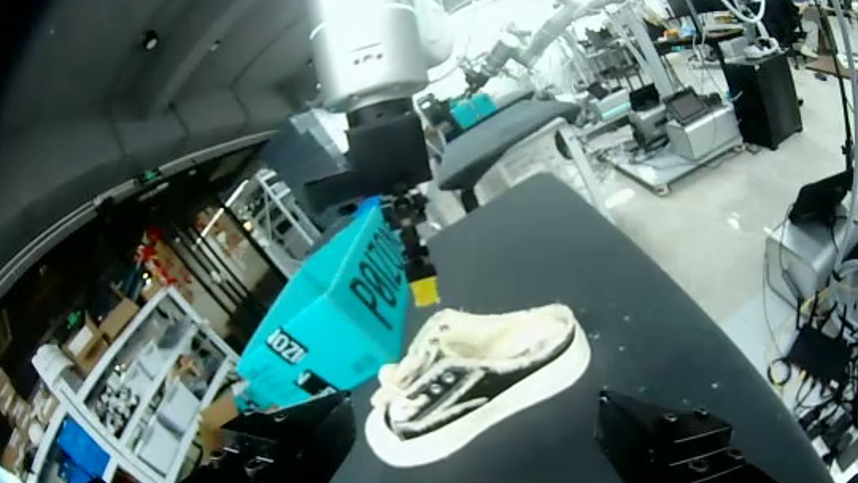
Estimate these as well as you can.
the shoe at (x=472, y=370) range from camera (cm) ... 27.1
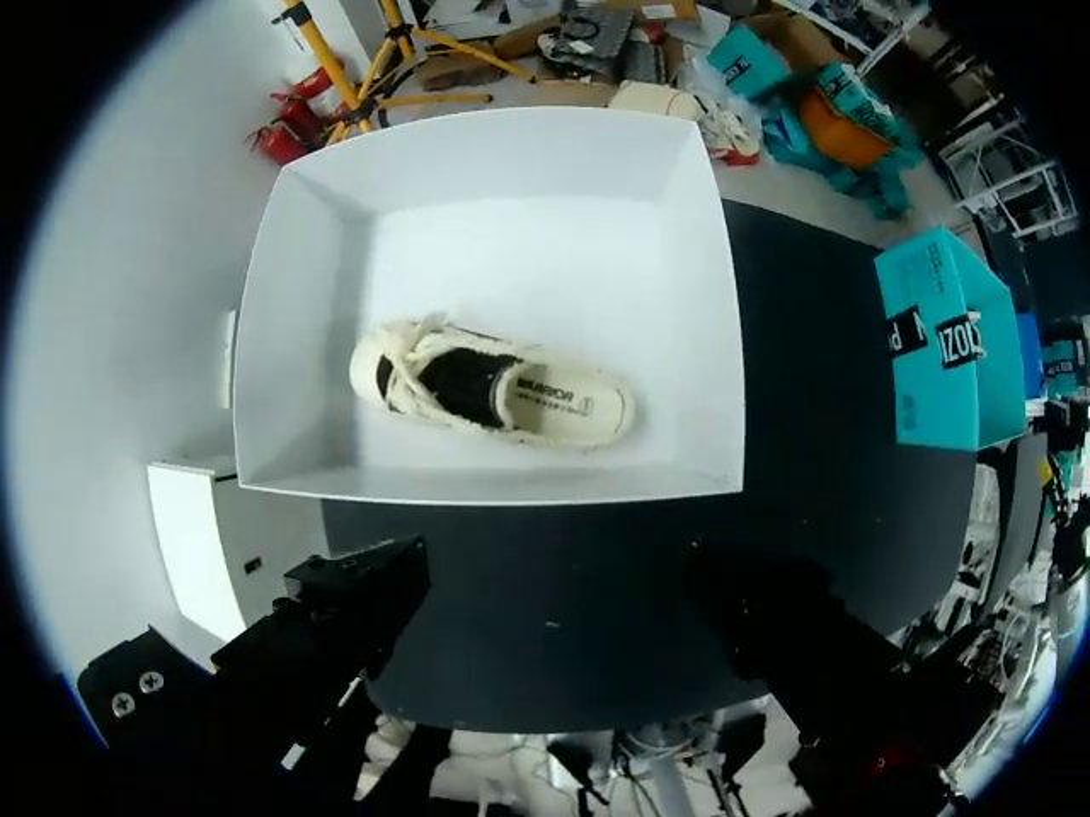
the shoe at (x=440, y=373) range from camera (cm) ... 27.8
